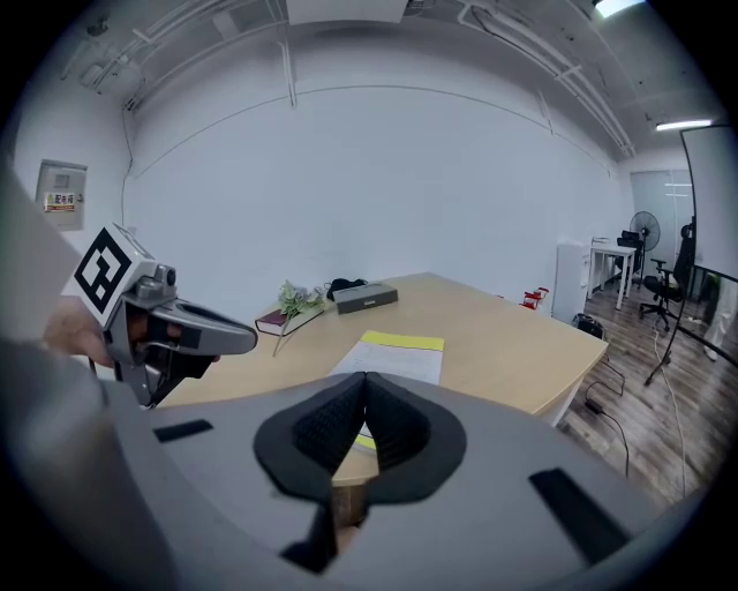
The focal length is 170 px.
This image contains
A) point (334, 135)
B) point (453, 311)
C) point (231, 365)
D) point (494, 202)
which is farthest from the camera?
point (494, 202)

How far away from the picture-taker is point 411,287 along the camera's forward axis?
841 mm

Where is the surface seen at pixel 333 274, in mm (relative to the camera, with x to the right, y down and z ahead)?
(-224, -94, 1086)

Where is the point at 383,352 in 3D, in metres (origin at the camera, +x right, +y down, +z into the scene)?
(0.030, 0.134, 0.355)

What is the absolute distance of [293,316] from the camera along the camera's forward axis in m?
0.560

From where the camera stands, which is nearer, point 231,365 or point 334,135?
point 231,365

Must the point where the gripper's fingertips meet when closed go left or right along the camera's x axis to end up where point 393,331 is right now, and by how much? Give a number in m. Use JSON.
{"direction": "right", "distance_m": 0.073}

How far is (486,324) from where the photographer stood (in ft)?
1.322

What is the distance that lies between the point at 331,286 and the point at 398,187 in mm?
760

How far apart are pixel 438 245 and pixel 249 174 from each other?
4.395ft

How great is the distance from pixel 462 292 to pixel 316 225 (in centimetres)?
87.9

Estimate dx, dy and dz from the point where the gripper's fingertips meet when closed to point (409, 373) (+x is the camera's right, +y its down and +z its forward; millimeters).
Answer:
(78, 93, 175)

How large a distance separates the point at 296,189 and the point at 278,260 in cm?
45.2

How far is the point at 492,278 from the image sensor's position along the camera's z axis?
4.078 feet

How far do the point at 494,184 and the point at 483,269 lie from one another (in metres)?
0.690

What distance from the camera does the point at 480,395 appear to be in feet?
0.710

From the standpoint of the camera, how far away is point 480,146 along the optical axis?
991 millimetres

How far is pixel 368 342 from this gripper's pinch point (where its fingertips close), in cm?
30.2

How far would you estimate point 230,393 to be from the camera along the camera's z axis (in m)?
0.276

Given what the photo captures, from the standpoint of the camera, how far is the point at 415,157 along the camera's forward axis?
97.5 cm

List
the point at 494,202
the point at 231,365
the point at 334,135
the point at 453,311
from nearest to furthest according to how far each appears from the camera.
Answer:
1. the point at 231,365
2. the point at 453,311
3. the point at 334,135
4. the point at 494,202

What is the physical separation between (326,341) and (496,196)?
1.548m

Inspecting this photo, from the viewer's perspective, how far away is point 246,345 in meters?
0.149

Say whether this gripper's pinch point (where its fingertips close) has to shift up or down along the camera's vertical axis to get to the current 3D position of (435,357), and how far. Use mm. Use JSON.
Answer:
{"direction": "down", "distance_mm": 78}

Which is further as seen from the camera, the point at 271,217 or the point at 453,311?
the point at 271,217

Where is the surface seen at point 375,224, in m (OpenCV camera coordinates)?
(0.038, -0.401, 1.047)

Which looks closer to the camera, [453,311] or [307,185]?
[453,311]
